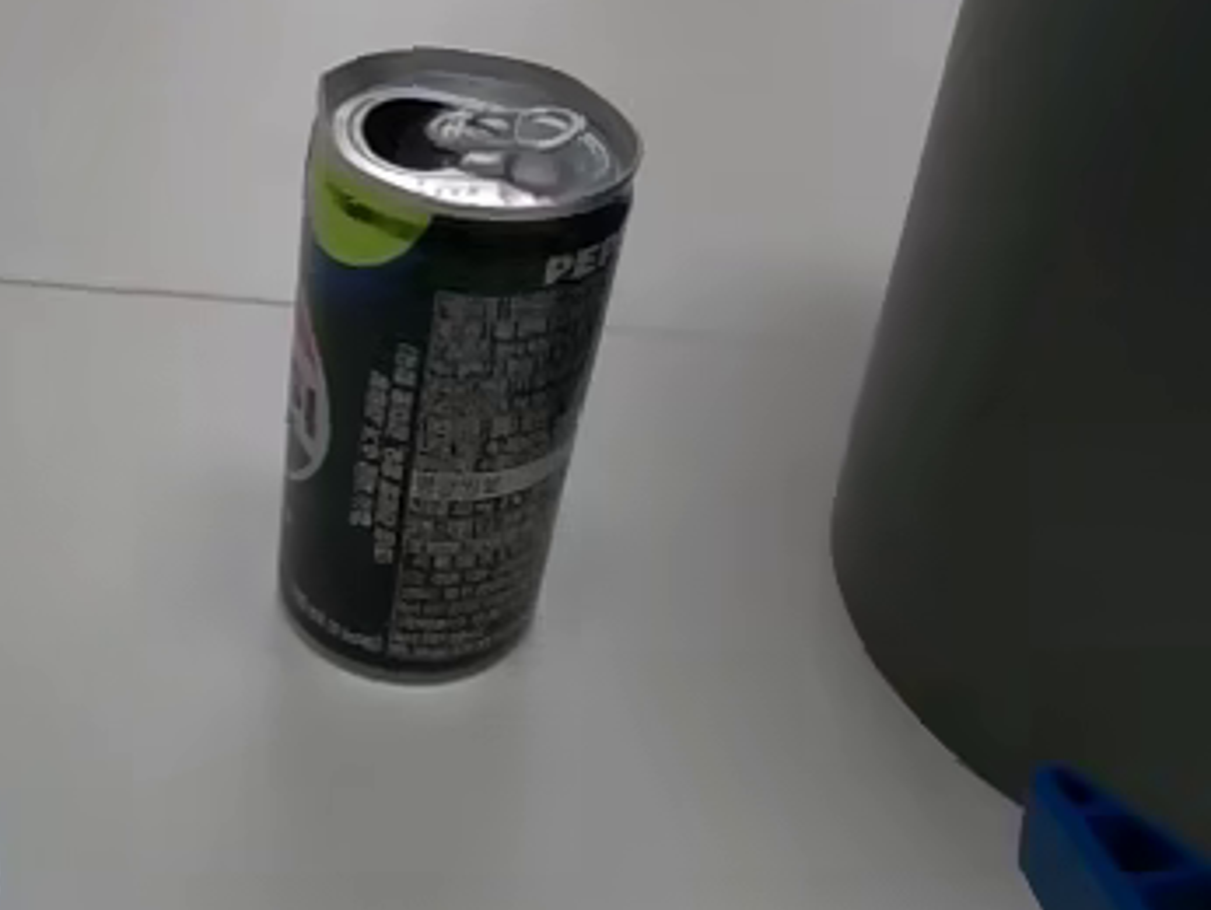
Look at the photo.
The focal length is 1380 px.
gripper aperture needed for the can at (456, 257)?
48 millimetres.
